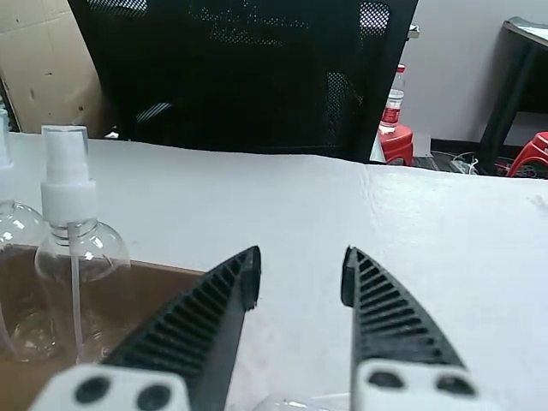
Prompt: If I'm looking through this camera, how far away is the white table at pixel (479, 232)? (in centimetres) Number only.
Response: 40.4

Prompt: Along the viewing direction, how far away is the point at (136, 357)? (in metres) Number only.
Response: 0.083

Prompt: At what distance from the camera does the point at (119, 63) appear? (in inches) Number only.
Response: 22.4

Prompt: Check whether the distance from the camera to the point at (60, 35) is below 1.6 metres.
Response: Yes.

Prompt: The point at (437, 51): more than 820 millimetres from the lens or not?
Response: Yes.

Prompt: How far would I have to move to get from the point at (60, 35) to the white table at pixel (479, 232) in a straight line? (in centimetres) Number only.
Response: 124.6

